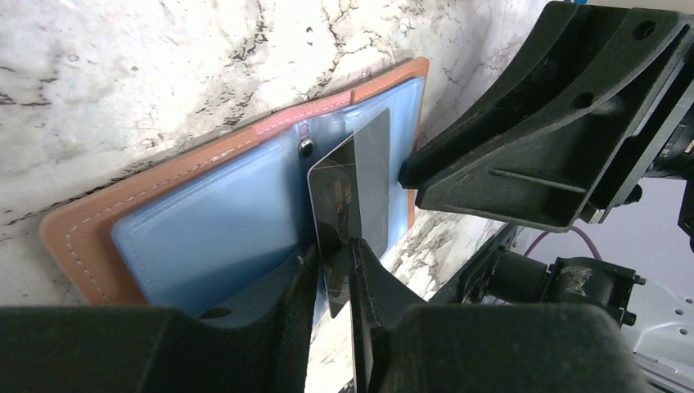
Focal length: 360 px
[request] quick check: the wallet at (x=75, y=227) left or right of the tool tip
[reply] Going by the photo, left.
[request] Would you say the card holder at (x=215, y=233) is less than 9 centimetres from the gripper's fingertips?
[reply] yep
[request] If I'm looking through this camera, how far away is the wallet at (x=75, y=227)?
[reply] 7.9 centimetres or so.
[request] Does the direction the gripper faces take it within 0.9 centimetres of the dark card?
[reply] nope
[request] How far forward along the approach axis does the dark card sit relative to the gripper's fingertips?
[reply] That'd be 1.9 centimetres.
